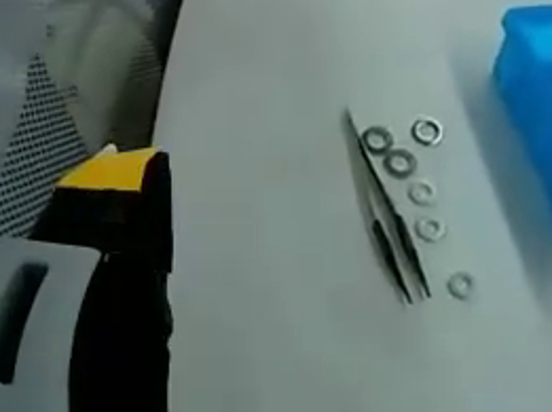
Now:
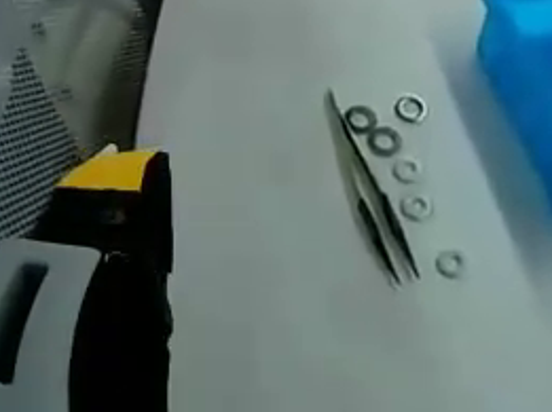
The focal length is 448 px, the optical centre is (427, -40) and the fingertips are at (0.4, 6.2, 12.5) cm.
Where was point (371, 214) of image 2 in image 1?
[385, 234]
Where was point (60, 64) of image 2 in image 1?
[68, 63]
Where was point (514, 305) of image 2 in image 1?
[522, 326]
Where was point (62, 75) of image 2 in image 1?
[70, 74]
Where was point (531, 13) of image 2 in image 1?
[549, 39]
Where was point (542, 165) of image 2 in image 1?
out of view
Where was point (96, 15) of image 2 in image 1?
[106, 15]
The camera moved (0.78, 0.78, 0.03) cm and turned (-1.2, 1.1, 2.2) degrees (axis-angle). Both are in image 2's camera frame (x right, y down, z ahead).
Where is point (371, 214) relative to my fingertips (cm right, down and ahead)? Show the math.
In image 1: (385, 234)
Lens distortion: too large to triangulate
Estimated depth ≈ 19.6 cm
Right of the camera ≈ -2.8 cm
Down from the camera ≈ 12.7 cm
Offset = (right, down, depth) − fingertips = (-2.8, 12.7, 19.6) − (0.4, 6.2, 12.5) = (-3.2, 6.5, 7.1) cm
Would closing now pinch that exact spot? no
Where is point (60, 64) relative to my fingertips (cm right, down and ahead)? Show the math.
In image 1: (68, 63)
Lens distortion: too large to triangulate
Estimated depth ≈ 19.2 cm
Right of the camera ≈ -21.6 cm
Down from the camera ≈ 6.2 cm
Offset = (right, down, depth) − fingertips = (-21.6, 6.2, 19.2) − (0.4, 6.2, 12.5) = (-22.0, 0.0, 6.7) cm
Would closing now pinch that exact spot? no
